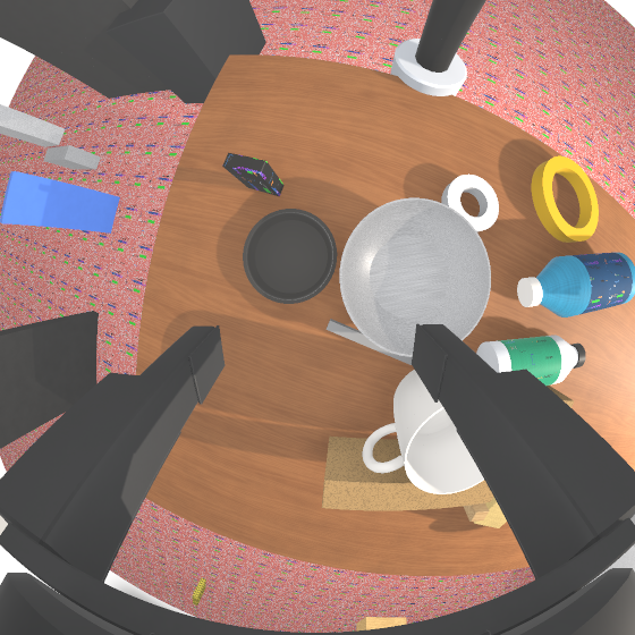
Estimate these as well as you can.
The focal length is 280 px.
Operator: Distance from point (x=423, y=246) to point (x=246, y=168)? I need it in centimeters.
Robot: about 18.0 cm
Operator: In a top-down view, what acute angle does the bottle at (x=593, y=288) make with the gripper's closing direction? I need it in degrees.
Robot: about 9 degrees
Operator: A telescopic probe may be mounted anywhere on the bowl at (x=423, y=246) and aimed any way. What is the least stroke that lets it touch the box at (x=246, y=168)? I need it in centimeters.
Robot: about 8.7 cm
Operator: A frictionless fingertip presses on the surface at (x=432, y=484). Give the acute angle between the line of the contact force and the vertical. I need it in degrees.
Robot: about 89 degrees
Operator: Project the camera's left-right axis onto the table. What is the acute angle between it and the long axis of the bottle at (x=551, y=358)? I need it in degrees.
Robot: about 4 degrees
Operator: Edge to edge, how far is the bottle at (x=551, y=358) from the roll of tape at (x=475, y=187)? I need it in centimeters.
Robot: about 11.3 cm
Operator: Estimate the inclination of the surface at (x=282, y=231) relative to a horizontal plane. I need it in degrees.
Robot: about 0 degrees
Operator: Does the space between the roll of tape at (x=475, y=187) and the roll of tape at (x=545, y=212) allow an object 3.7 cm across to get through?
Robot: yes
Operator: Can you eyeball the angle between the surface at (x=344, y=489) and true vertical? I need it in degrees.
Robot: about 90 degrees
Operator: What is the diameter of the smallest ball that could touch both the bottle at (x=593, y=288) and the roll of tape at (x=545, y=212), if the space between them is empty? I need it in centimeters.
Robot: about 1.7 cm
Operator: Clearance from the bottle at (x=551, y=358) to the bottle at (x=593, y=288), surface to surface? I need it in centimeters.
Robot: about 2.2 cm
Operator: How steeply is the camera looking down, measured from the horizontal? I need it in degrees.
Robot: about 80 degrees
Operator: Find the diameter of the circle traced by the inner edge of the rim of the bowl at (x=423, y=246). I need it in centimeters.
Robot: about 13.6 cm
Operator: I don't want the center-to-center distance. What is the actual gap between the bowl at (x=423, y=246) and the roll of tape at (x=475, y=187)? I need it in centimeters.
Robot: about 1.6 cm
